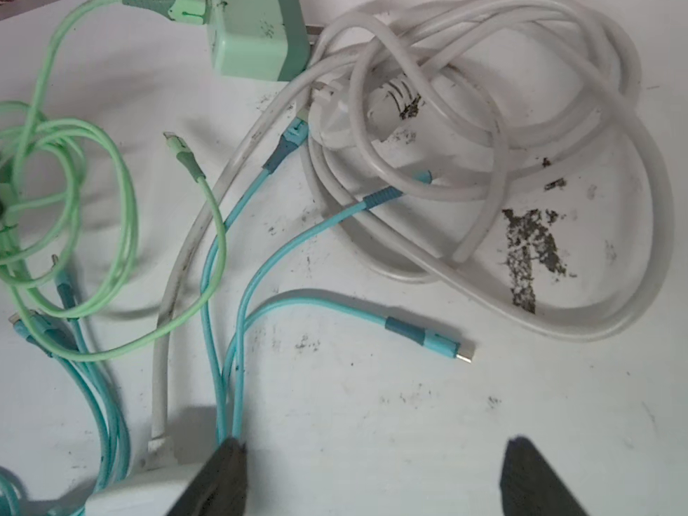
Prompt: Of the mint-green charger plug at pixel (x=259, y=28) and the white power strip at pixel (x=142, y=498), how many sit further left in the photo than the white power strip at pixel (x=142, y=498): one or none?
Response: none

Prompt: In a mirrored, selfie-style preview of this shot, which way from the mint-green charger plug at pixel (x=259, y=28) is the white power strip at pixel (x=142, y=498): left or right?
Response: right

